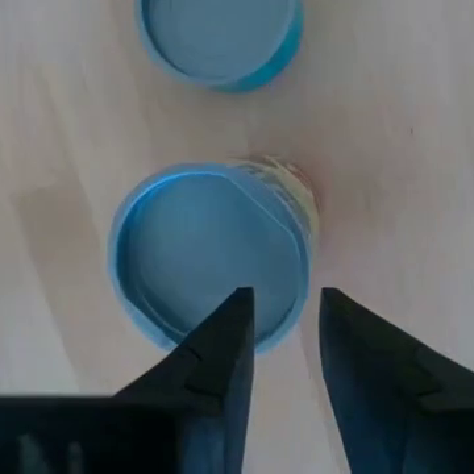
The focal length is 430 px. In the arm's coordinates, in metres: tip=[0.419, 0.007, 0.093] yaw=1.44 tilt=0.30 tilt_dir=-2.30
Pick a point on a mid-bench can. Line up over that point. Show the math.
Mid-bench can: at (211, 254)
Going straight down, the gripper lands at: (299, 285)
Gap right in the picture ≈ -0.028 m
Gap up in the picture ≈ 0.007 m
Picture right, in the arm's axes = (cos(yaw), sin(yaw)) = (cos(1.44), sin(1.44)) = (0.130, 0.991)
Picture up, in the arm's axes = (-sin(yaw), cos(yaw)) = (-0.991, 0.130)
Move = gap right × picture right + gap up × picture up = -0.028 × (0.130, 0.991) + 0.007 × (-0.991, 0.130) = (-0.011, -0.027) m
New position = tip + move = (0.419, 0.007) + (-0.011, -0.027) = (0.408, -0.020) m
Distance to move = √((-0.011)² + (-0.027)²) = 0.029 m
Already lined up (within 0.02 m)? 0.029 ≥ 0.02, so no
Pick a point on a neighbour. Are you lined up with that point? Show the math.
Neighbour: at (219, 36)
Going straight down, the gripper lands at: (299, 285)
Gap right in the picture ≈ -0.040 m
Gap up in the picture ≈ 0.085 m
Picture right, in the arm's axes = (cos(yaw), sin(yaw)) = (cos(1.44), sin(1.44)) = (0.130, 0.991)
Picture up, in the arm's axes = (-sin(yaw), cos(yaw)) = (-0.991, 0.130)
Move = gap right × picture right + gap up × picture up = -0.040 × (0.130, 0.991) + 0.085 × (-0.991, 0.130) = (-0.089, -0.029) m
New position = tip + move = (0.419, 0.007) + (-0.089, -0.029) = (0.330, -0.022) m
Distance to move = √((-0.089)² + (-0.029)²) = 0.094 m
Lined up (within 0.02 m)? 0.094 ≥ 0.02, so no
